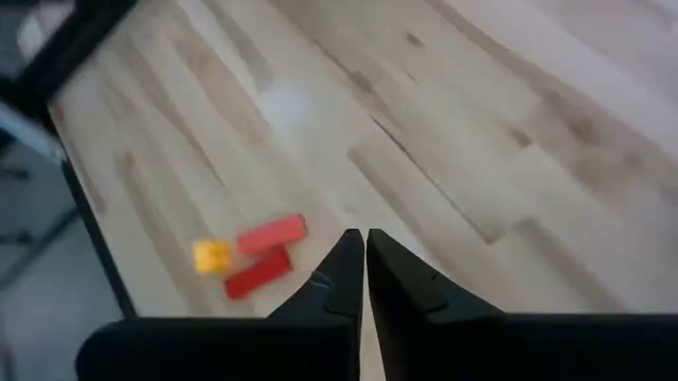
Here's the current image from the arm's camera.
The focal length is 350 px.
<question>Which side of the yellow cube at (210, 250) would you tap to send it toward the middle of the picture, left or right?</question>
<answer>Left</answer>
<question>If a hand at the photo's centre reaches for the yellow cube at (210, 250), does it go left or right?</question>
<answer>Left</answer>
